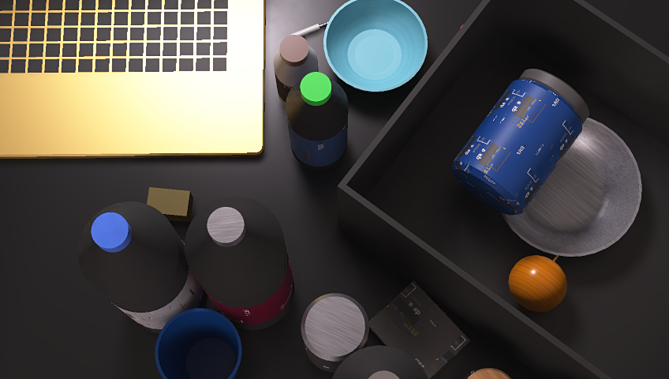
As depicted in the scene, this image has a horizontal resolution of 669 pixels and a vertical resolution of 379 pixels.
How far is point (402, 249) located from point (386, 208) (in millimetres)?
129

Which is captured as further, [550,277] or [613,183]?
[613,183]

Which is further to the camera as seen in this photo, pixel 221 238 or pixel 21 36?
pixel 21 36

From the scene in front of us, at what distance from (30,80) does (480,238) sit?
1.751ft

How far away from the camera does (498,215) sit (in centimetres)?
120.8

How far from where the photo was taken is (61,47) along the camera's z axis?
49.21 inches

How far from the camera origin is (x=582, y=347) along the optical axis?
46.08 inches

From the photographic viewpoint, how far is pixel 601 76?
3.905 feet

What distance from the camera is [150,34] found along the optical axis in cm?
125.3

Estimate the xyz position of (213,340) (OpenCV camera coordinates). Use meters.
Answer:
(-0.129, 0.161, 1.172)

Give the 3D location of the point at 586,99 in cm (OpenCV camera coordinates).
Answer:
(28.5, -10.2, 124.2)

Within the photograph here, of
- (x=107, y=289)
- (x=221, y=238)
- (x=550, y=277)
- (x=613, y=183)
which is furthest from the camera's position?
(x=613, y=183)

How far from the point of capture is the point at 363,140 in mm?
1233

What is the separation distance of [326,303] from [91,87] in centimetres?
39.0

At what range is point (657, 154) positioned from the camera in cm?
122.5

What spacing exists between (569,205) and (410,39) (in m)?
0.258

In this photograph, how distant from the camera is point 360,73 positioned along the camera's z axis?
1.249 meters
